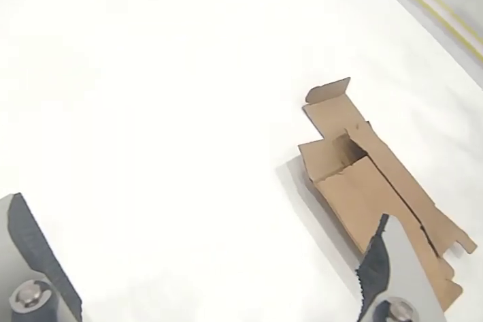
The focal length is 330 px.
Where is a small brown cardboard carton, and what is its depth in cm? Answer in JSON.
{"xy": [368, 172], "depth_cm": 29.5}
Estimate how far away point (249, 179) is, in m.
0.270
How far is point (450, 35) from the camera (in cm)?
242.2
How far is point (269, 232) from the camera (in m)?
0.254
